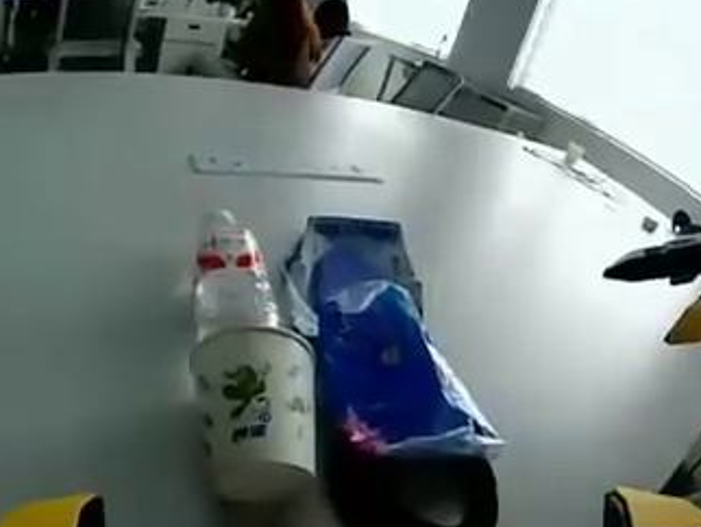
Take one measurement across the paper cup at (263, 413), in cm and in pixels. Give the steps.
Physical size ~ 5.9 cm
Edge pixels: (201, 417), (314, 411)
Size in the image = sqrt((314 - 201)**2 + (417 - 411)**2) = 113 px
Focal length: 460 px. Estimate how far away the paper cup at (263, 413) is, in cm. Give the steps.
Distance = focal length * physical size / size in the image = 460 * 5.9 / 113 = 24.0 cm
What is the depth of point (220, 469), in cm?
20.5
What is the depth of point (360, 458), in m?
0.268
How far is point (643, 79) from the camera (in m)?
2.016
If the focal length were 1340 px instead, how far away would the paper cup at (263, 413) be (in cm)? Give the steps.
Distance = focal length * physical size / size in the image = 1340 * 5.9 / 113 = 70.0 cm
